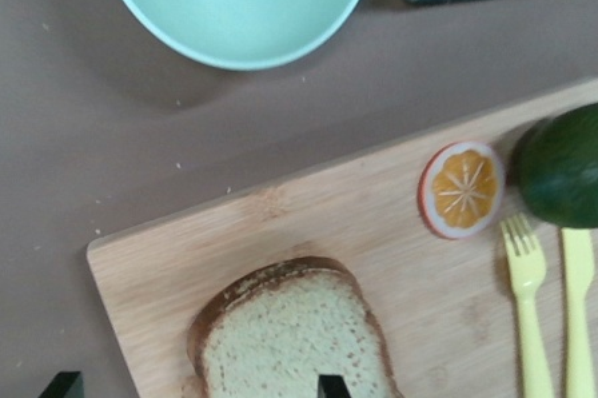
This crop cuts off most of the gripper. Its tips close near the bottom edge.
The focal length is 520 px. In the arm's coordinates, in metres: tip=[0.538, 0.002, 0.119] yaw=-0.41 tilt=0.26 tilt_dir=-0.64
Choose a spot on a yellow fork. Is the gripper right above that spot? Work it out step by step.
Yellow fork: pixel (526, 262)
Spot straight below the gripper: (160, 284)
Gap right in the picture ≈ 0.224 m
Gap up in the picture ≈ -0.004 m
Picture right, in the arm's axes = (cos(yaw), sin(yaw)) = (cos(-0.41), sin(-0.41)) = (0.917, -0.399)
Picture up, in the arm's axes = (-sin(yaw), cos(yaw)) = (0.399, 0.917)
Move = gap right * picture right + gap up * picture up = 0.224 * (0.917, -0.399) + (-0.004) * (0.399, 0.917) = (0.204, -0.093) m
New position = tip + move = (0.538, 0.002) + (0.204, -0.093) = (0.742, -0.091) m
Length of the move = sqrt(0.204^2 + (-0.093)^2) = 0.224 m
Lined up (within 0.02 m)? 0.224 >= 0.02, so no
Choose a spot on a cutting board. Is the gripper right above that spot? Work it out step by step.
Cutting board: pixel (438, 293)
Spot straight below the gripper: (160, 284)
Gap right in the picture ≈ 0.171 m
Gap up in the picture ≈ -0.022 m
Picture right, in the arm's axes = (cos(yaw), sin(yaw)) = (cos(-0.41), sin(-0.41)) = (0.917, -0.399)
Picture up, in the arm's axes = (-sin(yaw), cos(yaw)) = (0.399, 0.917)
Move = gap right * picture right + gap up * picture up = 0.171 * (0.917, -0.399) + (-0.022) * (0.399, 0.917) = (0.148, -0.088) m
New position = tip + move = (0.538, 0.002) + (0.148, -0.088) = (0.686, -0.086) m
Length of the move = sqrt(0.148^2 + (-0.088)^2) = 0.172 m
Lined up (within 0.02 m)? 0.172 >= 0.02, so no
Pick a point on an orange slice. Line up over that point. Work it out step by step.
Orange slice: pixel (462, 186)
Spot straight below the gripper: (160, 284)
Gap right in the picture ≈ 0.176 m
Gap up in the picture ≈ 0.046 m
Picture right, in the arm's axes = (cos(yaw), sin(yaw)) = (cos(-0.41), sin(-0.41)) = (0.917, -0.399)
Picture up, in the arm's axes = (-sin(yaw), cos(yaw)) = (0.399, 0.917)
Move = gap right * picture right + gap up * picture up = 0.176 * (0.917, -0.399) + 0.046 * (0.399, 0.917) = (0.180, -0.028) m
New position = tip + move = (0.538, 0.002) + (0.180, -0.028) = (0.718, -0.026) m
Length of the move = sqrt(0.180^2 + (-0.028)^2) = 0.182 m
Lined up to begin with (within 0.02 m)? 0.182 >= 0.02, so no
